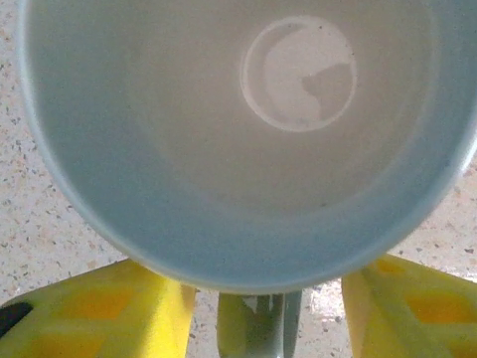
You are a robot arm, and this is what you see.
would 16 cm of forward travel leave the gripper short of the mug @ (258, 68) no
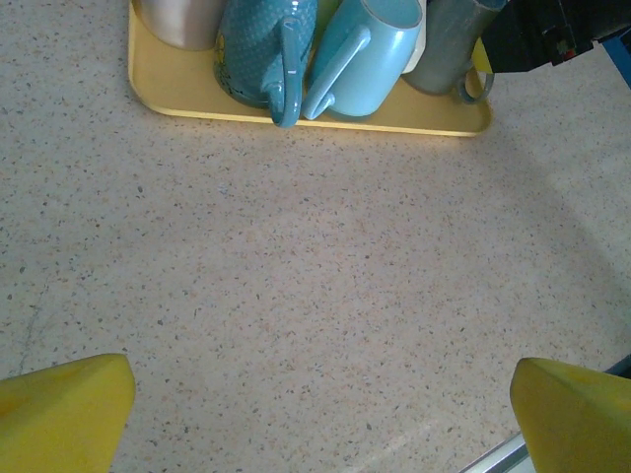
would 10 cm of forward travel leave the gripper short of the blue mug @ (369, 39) yes
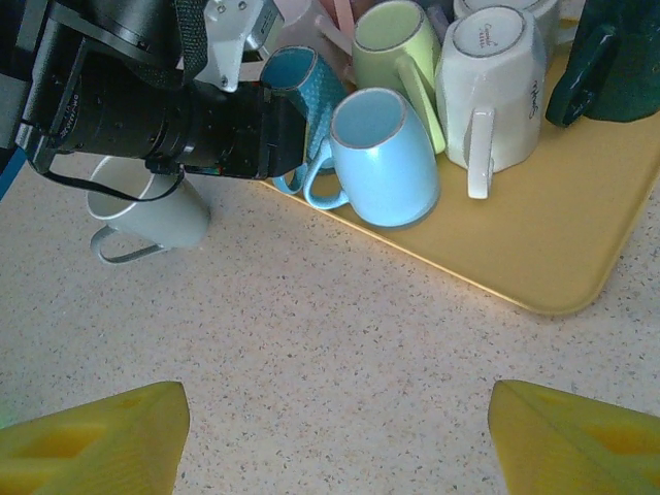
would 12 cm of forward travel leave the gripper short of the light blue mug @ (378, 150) yes
